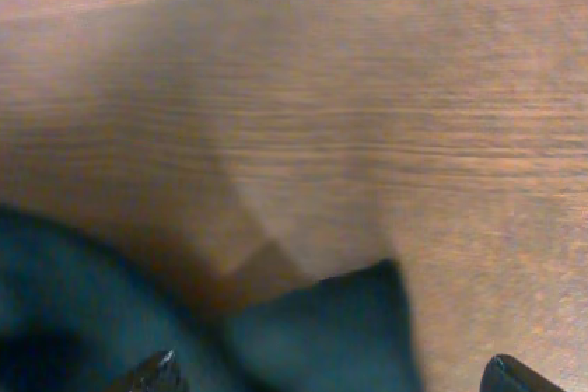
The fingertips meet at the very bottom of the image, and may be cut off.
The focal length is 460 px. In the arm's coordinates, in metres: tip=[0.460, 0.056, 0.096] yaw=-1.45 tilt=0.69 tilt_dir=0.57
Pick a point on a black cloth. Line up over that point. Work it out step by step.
Black cloth: pixel (28, 315)
Going straight down, the gripper lands at: (414, 335)
Offset right in the image ≈ -0.181 m
Offset up in the image ≈ 0.006 m
Image right, in the arm's axes = (cos(yaw), sin(yaw)) = (cos(-1.45), sin(-1.45)) = (0.121, -0.993)
Image up, in the arm's axes = (-sin(yaw), cos(yaw)) = (0.993, 0.121)
Move = offset right * image right + offset up * image up = -0.181 * (0.121, -0.993) + 0.006 * (0.993, 0.121) = (-0.016, 0.180) m
Goal = tip + move = (0.460, 0.056) + (-0.016, 0.180) = (0.444, 0.236) m
Length of the move = sqrt((-0.016)^2 + 0.180^2) = 0.181 m
Lined up to begin with (within 0.02 m)? 0.181 >= 0.02, so no
